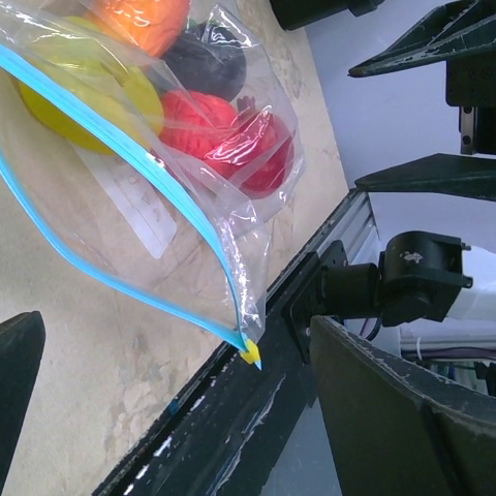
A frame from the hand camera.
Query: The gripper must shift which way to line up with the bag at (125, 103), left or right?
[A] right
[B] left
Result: [B] left
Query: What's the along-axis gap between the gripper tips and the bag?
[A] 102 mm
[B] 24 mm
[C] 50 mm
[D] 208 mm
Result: [A] 102 mm
